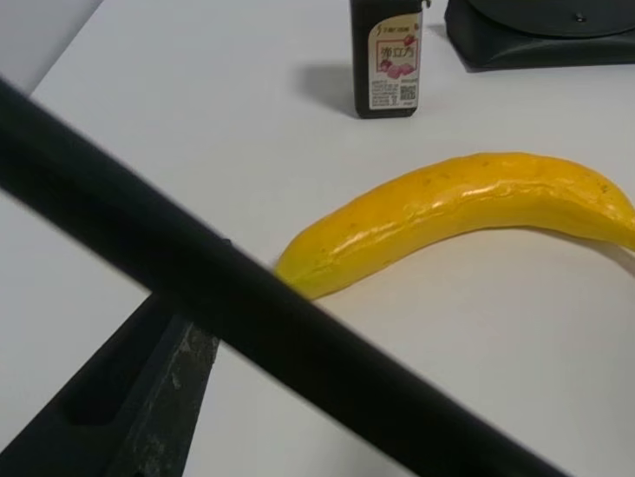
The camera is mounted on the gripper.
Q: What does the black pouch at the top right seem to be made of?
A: It looks like it's made of leather or a leather-like material.
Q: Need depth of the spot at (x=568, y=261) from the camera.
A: 27.4 centimetres.
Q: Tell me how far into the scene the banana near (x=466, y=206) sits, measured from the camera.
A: 27.0 centimetres.
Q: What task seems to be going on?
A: Possibly reaching for the banana
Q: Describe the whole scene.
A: A shiny yellow banana, possibly artificial, lies on a white surface. Behind it are a small dark container with a pink-and-cream label and a black item with a flap. A blurry black bar crosses the view diagonally in front, with a dark gripper-like part at the lower left.
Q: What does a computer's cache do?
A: It keeps frequently used data close at hand so it can be accessed faster.
